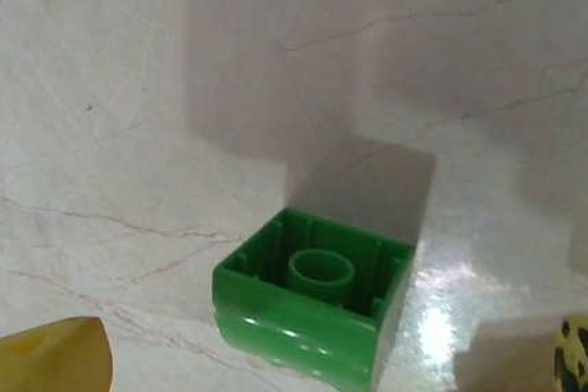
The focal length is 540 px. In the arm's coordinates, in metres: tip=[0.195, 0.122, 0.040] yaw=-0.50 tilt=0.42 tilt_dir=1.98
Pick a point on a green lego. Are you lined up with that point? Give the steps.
Green lego: pixel (309, 296)
Spot straight below the gripper: (331, 344)
Offset right in the image ≈ -0.007 m
Offset up in the image ≈ 0.004 m
Image right, in the arm's axes = (cos(yaw), sin(yaw)) = (cos(-0.50), sin(-0.50)) = (0.878, -0.479)
Image up, in the arm's axes = (-sin(yaw), cos(yaw)) = (0.479, 0.878)
Move = offset right × image right + offset up × image up = -0.007 × (0.878, -0.479) + 0.004 × (0.479, 0.878) = (-0.004, 0.007) m
New position = tip + move = (0.195, 0.122) + (-0.004, 0.007) = (0.191, 0.129) m
Length of the move = √((-0.004)² + 0.007²) = 0.008 m
Lined up (within 0.02 m)? 0.008 < 0.02, so yes
